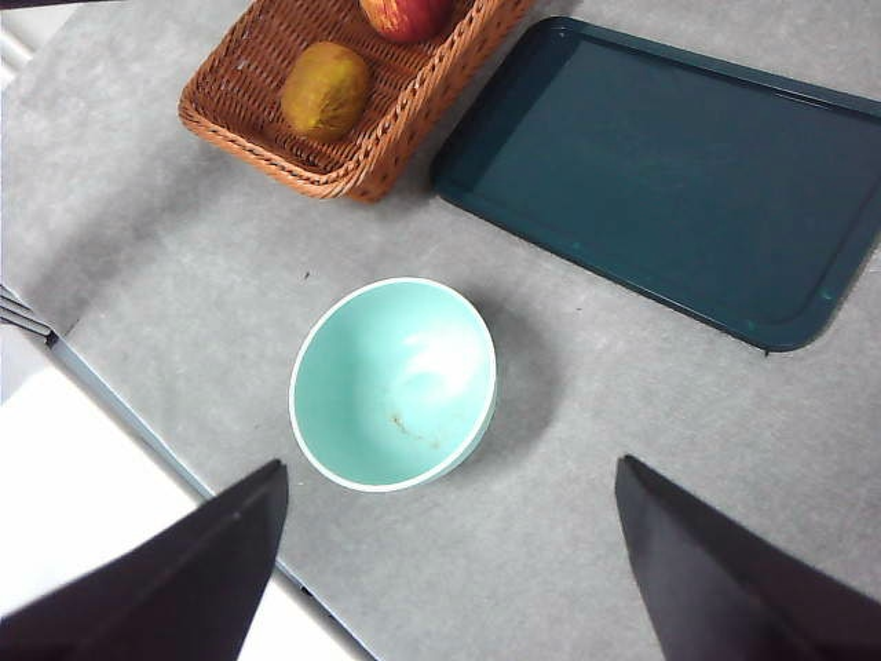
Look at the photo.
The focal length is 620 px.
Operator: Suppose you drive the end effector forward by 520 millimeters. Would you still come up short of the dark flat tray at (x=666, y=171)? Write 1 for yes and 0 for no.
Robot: 0
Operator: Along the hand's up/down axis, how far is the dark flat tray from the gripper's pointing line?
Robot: 23 millimeters up
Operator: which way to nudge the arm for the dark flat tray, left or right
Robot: right
